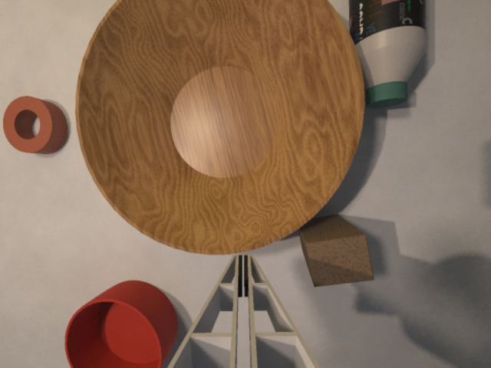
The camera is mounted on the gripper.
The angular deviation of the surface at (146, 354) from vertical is 90°.
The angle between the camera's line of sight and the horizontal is 82°.
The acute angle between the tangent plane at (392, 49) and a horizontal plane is 34°.
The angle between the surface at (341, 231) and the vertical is 0°.
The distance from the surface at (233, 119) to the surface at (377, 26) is 136 millimetres.
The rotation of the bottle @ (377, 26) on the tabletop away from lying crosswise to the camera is 87°.
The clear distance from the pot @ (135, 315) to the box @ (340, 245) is 156 millimetres.
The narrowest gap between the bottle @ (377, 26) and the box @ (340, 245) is 101 millimetres.
